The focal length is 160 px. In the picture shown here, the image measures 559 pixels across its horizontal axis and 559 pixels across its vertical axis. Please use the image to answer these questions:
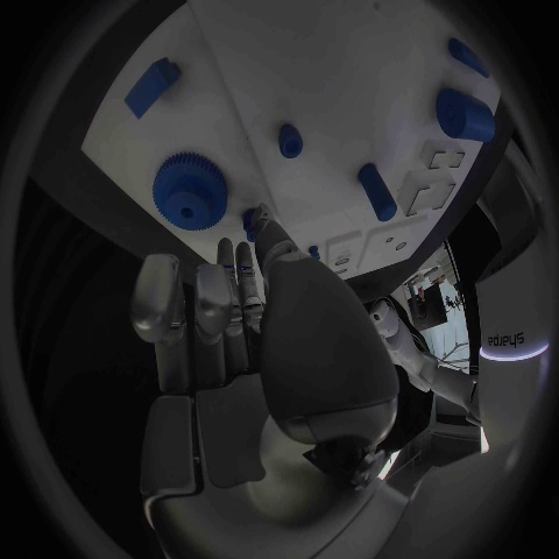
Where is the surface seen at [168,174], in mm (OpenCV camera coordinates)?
(-75, -58, 83)

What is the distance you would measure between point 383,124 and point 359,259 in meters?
0.214

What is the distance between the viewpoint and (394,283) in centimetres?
49.3

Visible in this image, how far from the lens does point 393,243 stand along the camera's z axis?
0.733 ft

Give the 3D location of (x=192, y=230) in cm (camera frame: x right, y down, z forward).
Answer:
(-7.3, -3.4, 12.2)

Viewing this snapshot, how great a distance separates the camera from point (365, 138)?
0.082 meters

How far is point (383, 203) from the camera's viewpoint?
0.294 feet

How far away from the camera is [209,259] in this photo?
0.651 ft

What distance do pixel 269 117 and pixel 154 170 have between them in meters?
0.092

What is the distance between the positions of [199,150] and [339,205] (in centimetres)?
12.5

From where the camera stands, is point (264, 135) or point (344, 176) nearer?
point (264, 135)

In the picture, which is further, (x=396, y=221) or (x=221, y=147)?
(x=396, y=221)

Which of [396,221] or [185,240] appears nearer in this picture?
[185,240]

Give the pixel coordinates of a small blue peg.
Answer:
[249,219]

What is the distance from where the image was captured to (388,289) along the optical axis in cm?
54.6

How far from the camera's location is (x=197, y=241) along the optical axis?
0.543ft

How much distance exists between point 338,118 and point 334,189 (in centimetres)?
5.2

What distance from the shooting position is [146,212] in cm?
12.0
